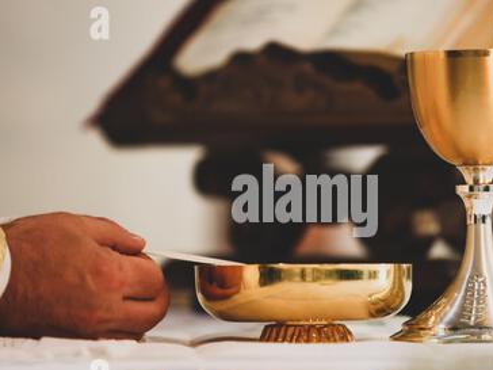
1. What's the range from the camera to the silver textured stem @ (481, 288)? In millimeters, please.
1594 millimeters
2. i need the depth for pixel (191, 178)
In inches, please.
80.6 inches
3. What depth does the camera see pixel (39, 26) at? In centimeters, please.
203.9 centimeters
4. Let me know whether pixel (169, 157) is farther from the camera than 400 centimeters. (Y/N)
N
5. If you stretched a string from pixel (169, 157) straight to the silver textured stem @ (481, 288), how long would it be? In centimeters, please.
52.3 centimeters
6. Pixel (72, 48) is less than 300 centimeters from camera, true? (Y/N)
Y
